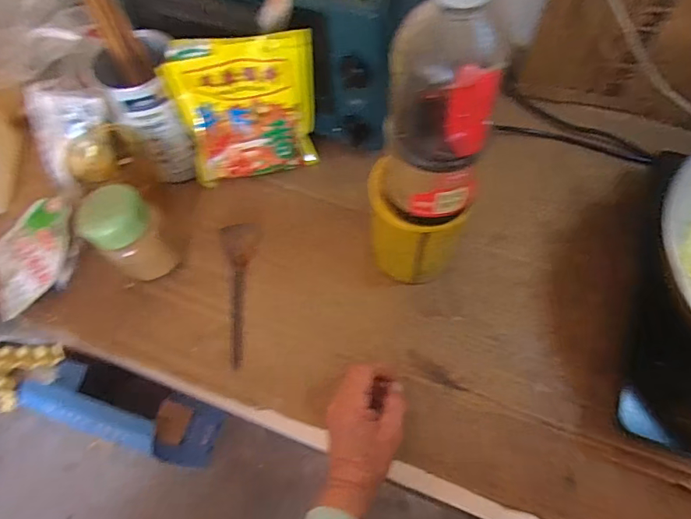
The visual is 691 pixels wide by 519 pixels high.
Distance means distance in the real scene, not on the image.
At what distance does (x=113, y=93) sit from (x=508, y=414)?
1.779 ft

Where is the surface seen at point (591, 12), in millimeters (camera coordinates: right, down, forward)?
(299, -299, 555)

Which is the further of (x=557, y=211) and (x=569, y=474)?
(x=557, y=211)

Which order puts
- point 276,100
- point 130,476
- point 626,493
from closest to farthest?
point 626,493
point 276,100
point 130,476

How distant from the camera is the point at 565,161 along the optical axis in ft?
2.03

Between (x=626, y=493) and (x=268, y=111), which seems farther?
(x=268, y=111)

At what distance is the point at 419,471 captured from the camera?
46.4cm

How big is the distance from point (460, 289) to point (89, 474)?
114.9 centimetres

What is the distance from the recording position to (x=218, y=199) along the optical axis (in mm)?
605

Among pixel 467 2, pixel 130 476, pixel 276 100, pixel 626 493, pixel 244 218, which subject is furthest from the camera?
pixel 130 476

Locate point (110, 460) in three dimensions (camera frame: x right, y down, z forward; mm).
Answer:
(-613, 524, 1192)

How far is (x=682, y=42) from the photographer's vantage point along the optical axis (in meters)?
0.56

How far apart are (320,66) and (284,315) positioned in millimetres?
289

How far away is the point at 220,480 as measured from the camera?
3.844 ft

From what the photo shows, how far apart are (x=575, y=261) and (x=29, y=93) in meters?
0.68

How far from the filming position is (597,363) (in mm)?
482

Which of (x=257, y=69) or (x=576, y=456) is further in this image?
(x=257, y=69)

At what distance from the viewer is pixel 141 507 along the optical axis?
1173mm

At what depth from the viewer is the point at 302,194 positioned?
599mm

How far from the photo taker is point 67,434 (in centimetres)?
116.3

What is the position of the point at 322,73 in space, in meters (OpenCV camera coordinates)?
(-0.027, -0.215, 0.530)

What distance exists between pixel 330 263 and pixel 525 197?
0.917 ft

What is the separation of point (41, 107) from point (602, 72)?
720 mm
